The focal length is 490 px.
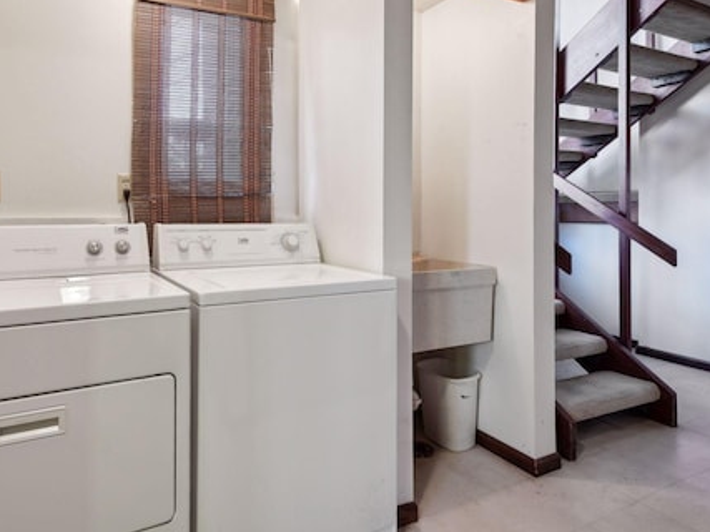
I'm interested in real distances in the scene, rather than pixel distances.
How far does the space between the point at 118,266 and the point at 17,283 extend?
0.32 m

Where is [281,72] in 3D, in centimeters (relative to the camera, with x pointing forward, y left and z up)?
(222, 35, 91)

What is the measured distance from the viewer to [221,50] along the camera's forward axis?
80.4 inches

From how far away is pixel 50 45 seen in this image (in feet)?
5.64

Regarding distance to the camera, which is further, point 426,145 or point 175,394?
point 426,145

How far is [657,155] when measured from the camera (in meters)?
3.75

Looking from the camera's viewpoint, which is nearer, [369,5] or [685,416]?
[369,5]

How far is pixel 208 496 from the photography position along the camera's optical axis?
128cm

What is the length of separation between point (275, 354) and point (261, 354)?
0.04 metres

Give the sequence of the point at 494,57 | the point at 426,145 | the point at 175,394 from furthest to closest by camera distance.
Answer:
1. the point at 426,145
2. the point at 494,57
3. the point at 175,394

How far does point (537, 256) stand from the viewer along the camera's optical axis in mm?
2106

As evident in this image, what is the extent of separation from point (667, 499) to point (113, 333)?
2.06 m

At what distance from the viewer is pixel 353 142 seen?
1.83 m

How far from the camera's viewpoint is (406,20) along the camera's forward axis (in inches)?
65.6

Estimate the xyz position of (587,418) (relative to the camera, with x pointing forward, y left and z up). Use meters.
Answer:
(2.46, -1.06, -0.70)

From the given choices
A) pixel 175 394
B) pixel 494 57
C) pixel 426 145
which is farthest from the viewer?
pixel 426 145

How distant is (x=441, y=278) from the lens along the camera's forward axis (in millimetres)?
2094

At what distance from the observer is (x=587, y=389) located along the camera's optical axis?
2625 millimetres

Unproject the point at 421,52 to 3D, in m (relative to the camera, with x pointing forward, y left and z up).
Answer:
(2.60, -0.34, 1.14)

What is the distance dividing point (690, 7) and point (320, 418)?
3.07m

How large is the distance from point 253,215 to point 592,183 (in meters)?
3.10

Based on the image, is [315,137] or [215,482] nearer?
[215,482]

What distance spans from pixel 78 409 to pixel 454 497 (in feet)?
4.77
